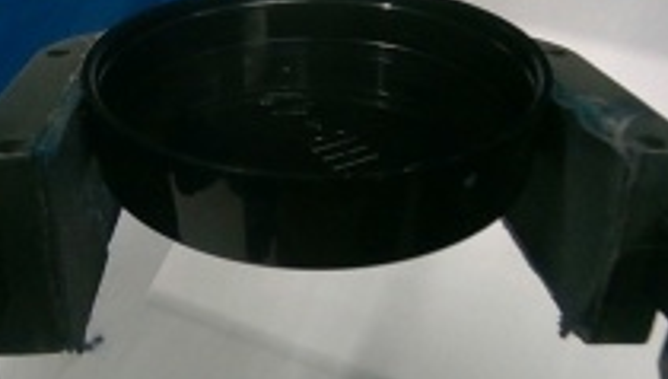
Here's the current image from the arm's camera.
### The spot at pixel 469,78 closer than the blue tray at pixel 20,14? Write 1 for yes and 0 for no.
1

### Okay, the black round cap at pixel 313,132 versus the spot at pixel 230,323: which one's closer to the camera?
The black round cap at pixel 313,132

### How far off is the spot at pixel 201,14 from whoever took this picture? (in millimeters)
85 mm

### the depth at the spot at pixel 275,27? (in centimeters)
8.9 cm

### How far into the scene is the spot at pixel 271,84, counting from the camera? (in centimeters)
9.2 cm

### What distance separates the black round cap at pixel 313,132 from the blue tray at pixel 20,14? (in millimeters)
127 mm

